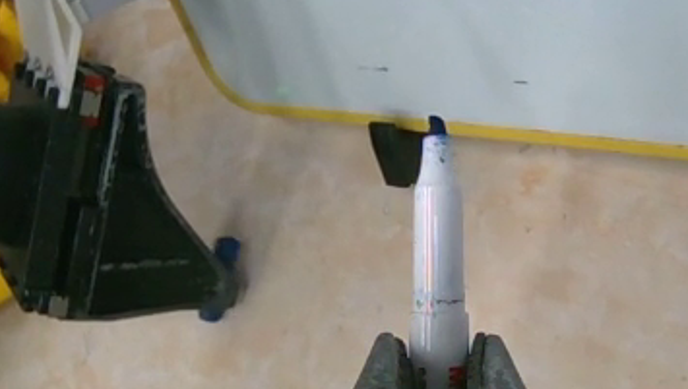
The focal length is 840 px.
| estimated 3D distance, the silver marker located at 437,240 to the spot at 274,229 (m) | 0.29 |
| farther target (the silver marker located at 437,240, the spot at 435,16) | spot at 435,16 |
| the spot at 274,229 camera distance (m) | 0.42 |
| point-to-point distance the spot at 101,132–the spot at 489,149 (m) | 0.16 |
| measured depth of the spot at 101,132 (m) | 0.34 |
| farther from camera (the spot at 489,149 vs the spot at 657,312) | spot at 489,149 |
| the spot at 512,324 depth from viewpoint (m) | 0.34 |
